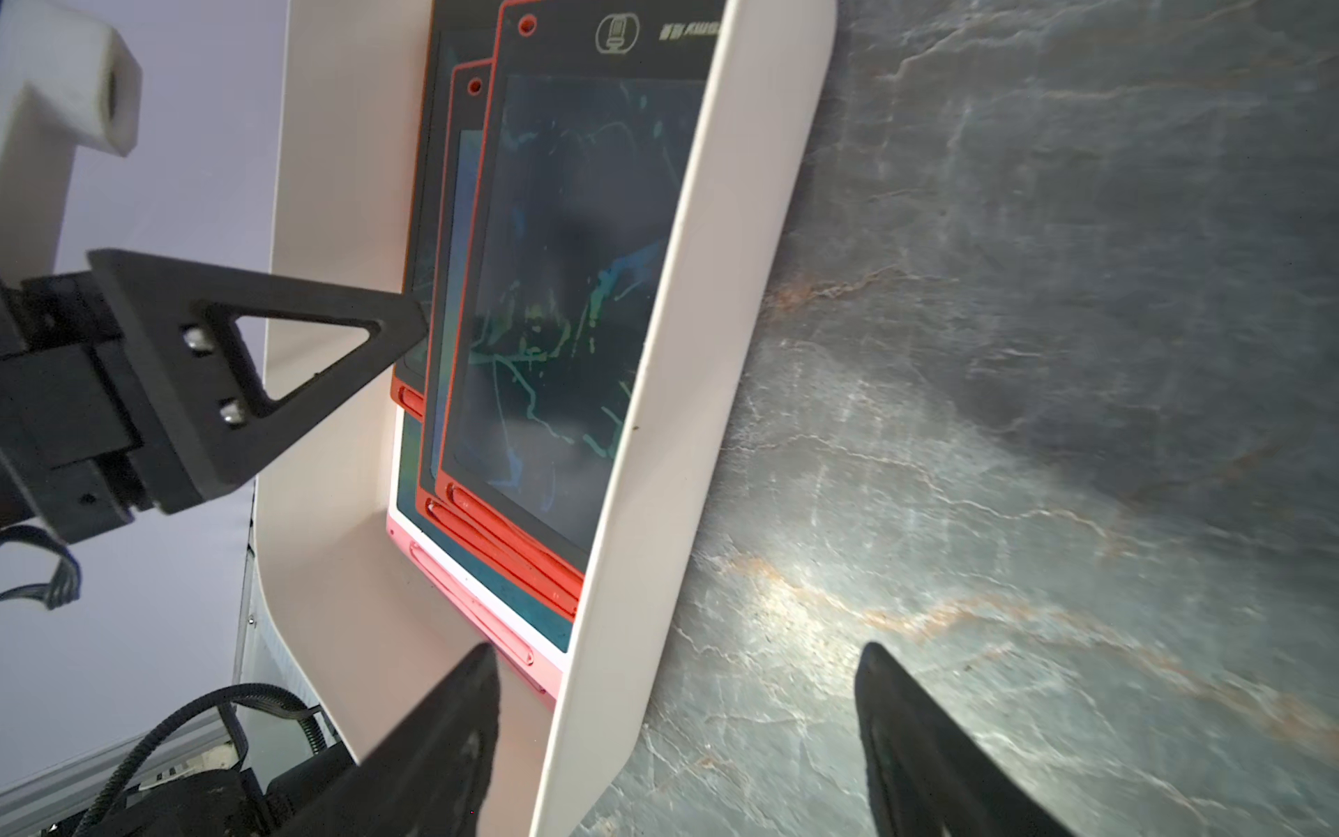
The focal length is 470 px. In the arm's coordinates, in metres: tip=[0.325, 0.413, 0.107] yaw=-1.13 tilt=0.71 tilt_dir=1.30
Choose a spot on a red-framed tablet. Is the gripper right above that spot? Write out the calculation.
Red-framed tablet: at (597, 85)
Going straight down, the gripper lands at: (814, 551)
Error right in the image ≈ -0.075 m
Error up in the image ≈ 0.166 m
Image right, in the arm's axes = (cos(yaw), sin(yaw)) = (cos(-1.13), sin(-1.13)) = (0.427, -0.904)
Image up, in the arm's axes = (-sin(yaw), cos(yaw)) = (0.904, 0.427)
Move = error right * image right + error up * image up = -0.075 * (0.427, -0.904) + 0.166 * (0.904, 0.427) = (0.118, 0.139) m
Target = tip + move = (0.325, 0.413) + (0.118, 0.139) = (0.443, 0.552) m
Length of the move = sqrt(0.118^2 + 0.139^2) = 0.182 m
Lined up (within 0.02 m)? 0.182 >= 0.02, so no
